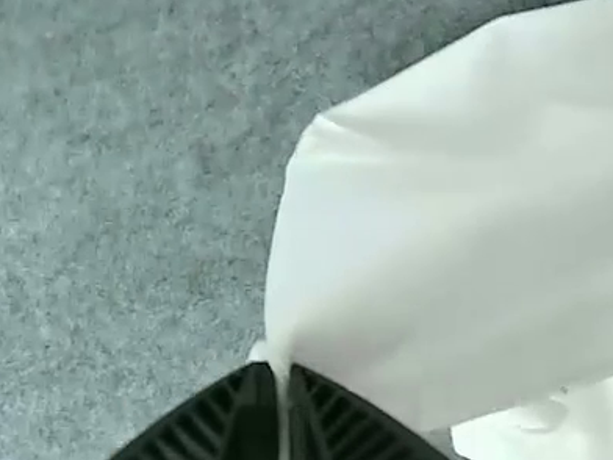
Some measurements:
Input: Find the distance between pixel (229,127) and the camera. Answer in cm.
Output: 27.3 cm, roughly.
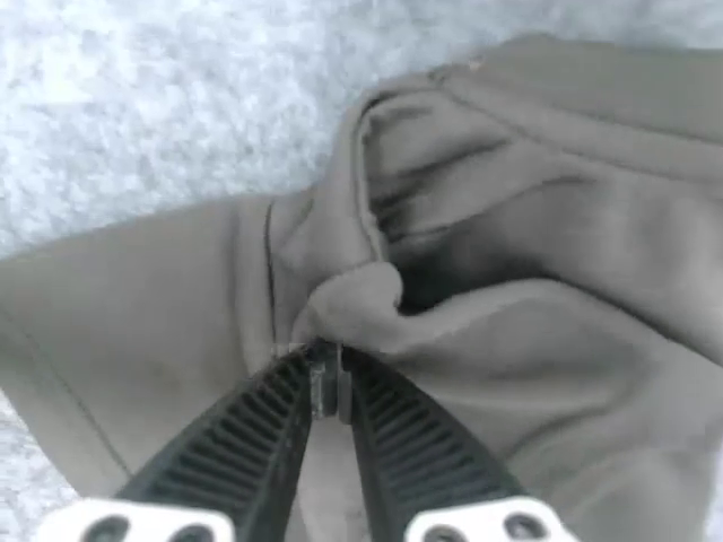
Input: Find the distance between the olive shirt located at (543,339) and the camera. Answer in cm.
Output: 12.8 cm, roughly.
